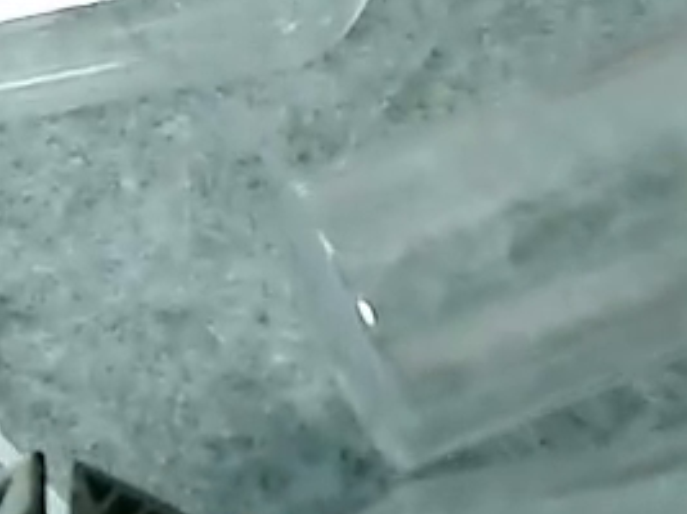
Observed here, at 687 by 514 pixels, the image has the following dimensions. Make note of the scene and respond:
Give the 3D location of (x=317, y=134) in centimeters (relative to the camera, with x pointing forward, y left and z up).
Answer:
(18.2, 0.4, 1.9)

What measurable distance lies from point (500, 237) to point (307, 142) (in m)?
0.03

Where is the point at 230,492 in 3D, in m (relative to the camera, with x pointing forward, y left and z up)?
(0.165, 0.016, -0.034)

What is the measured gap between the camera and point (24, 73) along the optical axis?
19.2 centimetres

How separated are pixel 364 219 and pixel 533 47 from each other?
38 mm

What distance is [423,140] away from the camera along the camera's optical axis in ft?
0.59

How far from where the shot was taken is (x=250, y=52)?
0.617ft

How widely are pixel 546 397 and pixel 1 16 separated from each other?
110 mm

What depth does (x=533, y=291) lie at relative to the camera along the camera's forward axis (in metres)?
0.17

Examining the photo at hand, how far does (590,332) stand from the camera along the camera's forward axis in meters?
0.17

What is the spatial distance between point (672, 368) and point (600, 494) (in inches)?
0.81

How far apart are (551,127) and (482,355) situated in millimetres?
37

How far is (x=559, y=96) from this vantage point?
18.2 centimetres

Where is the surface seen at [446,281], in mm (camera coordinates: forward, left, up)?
(170, -14, -4)

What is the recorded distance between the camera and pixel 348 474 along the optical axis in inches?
6.53

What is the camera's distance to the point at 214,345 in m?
0.17

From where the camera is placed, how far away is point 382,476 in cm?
16.6

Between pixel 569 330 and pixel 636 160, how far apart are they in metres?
0.03
